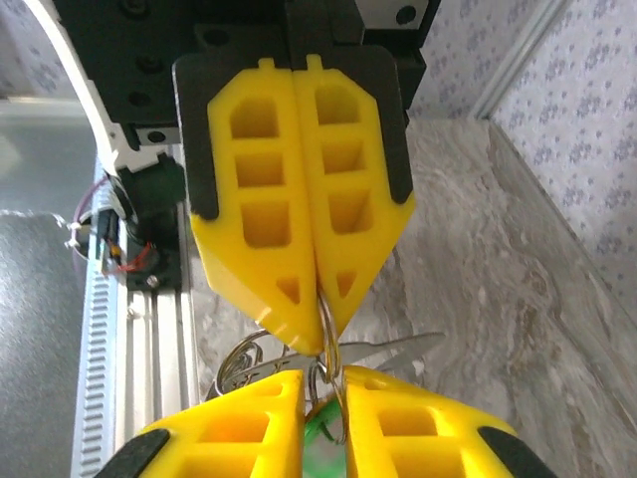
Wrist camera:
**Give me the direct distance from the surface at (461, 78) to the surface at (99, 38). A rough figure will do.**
Approximately 931 millimeters

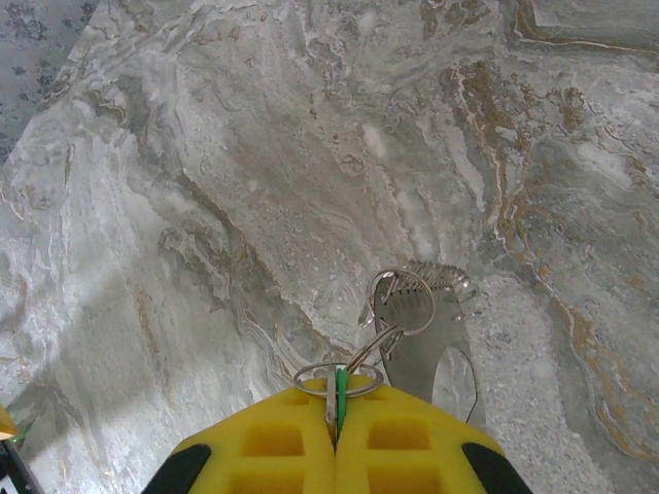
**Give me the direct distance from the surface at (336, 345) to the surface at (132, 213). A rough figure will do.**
Approximately 257 millimeters

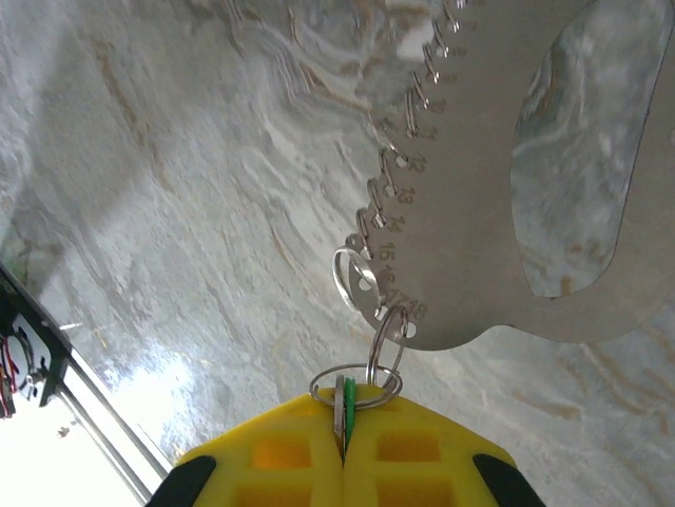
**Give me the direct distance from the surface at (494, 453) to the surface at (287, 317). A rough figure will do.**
Approximately 158 millimeters

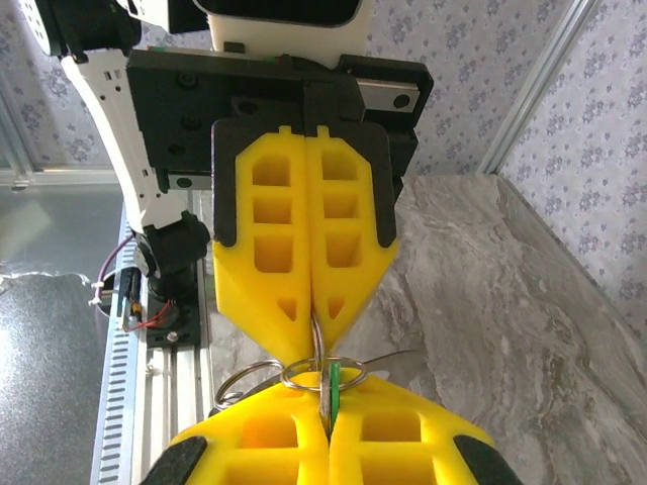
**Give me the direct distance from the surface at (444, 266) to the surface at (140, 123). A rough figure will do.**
Approximately 664 millimeters

